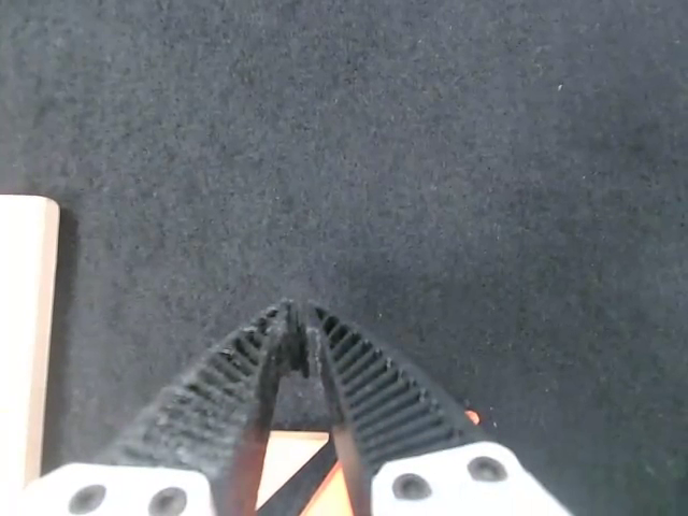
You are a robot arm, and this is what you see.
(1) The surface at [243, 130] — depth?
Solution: 15.6 cm
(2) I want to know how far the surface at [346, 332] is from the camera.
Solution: 11.6 cm
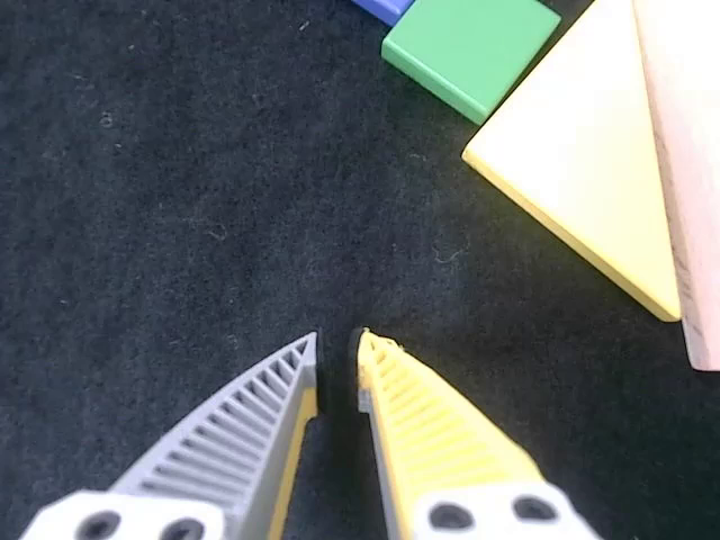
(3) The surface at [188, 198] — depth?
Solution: 14.7 cm
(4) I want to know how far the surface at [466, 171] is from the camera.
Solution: 14.3 cm
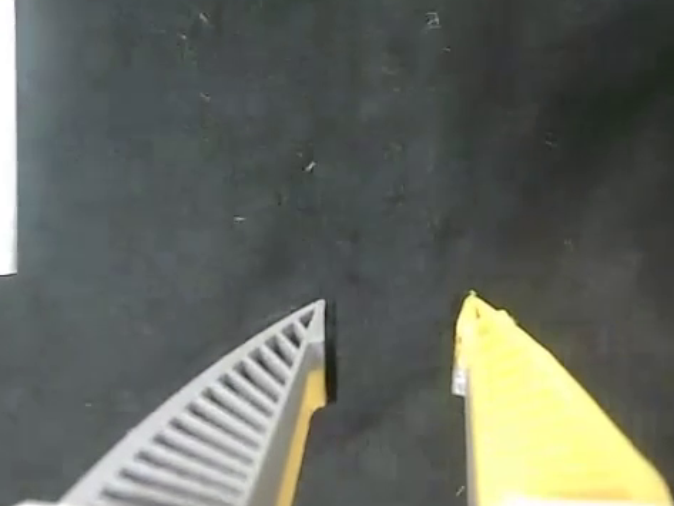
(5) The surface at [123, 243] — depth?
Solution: 21.1 cm
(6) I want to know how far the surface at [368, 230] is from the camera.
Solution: 19.6 cm
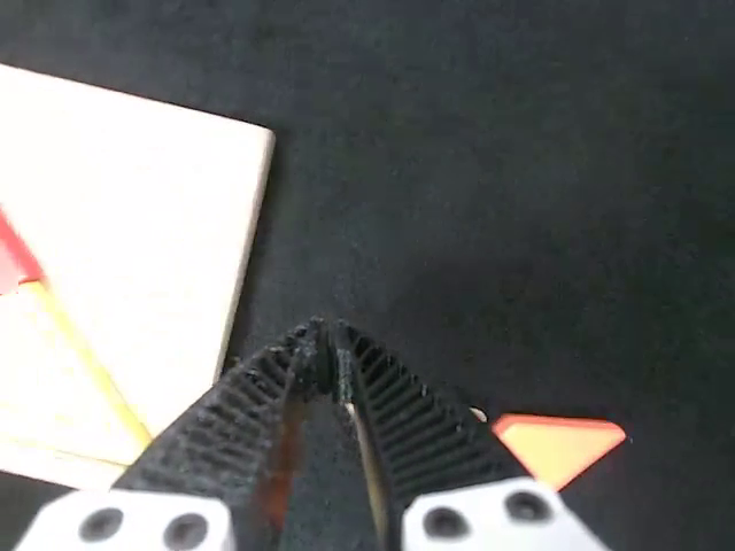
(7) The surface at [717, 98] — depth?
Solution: 16.4 cm
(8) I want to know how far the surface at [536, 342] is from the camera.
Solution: 16.6 cm
